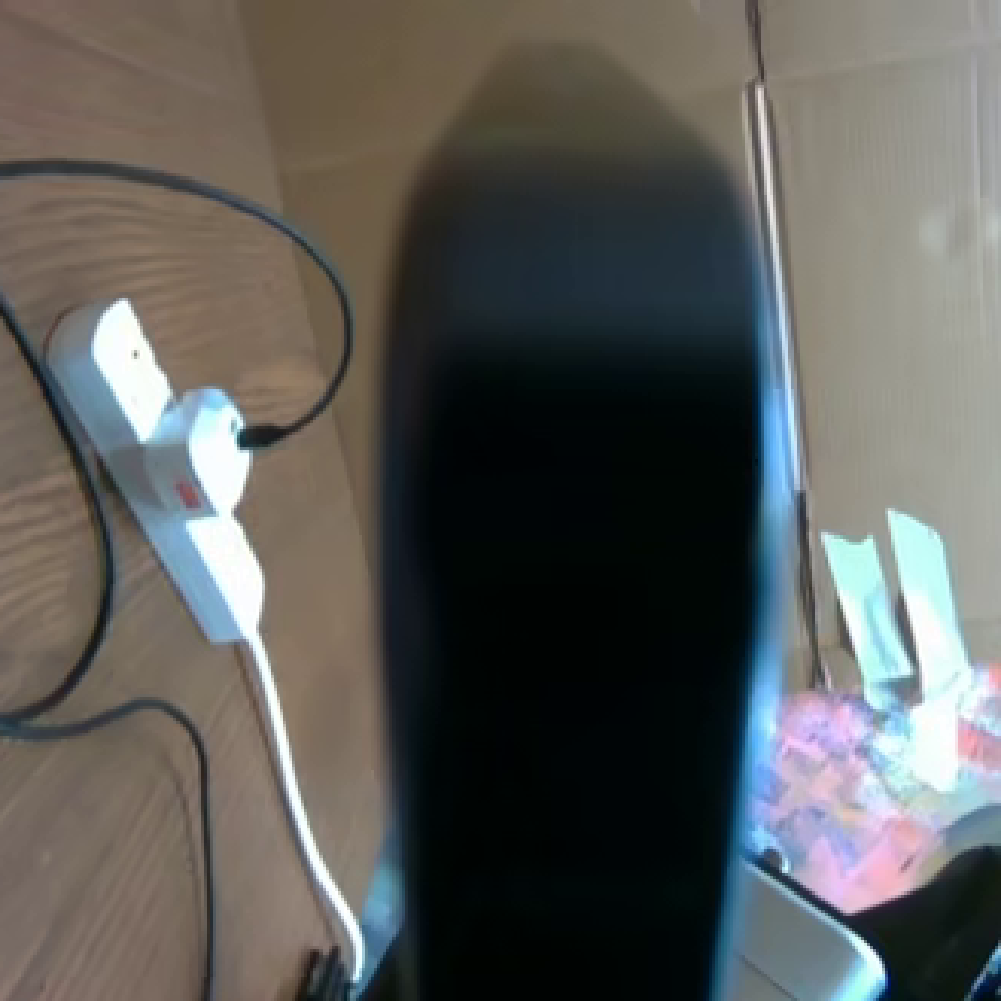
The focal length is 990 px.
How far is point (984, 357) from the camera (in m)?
0.956
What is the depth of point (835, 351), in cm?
95.4
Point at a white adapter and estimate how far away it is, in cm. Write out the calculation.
Location: (174, 457)
Edge pixels: (125, 495), (238, 429)
Apparent size = √((238 − 125)² + (495 − 429)²) = 131 px
Real size ≈ 6.5 cm
Depth = focal length × real size ÷ apparent size = 990 × 6.5 ÷ 131 = 49.1 cm
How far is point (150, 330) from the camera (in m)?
0.568
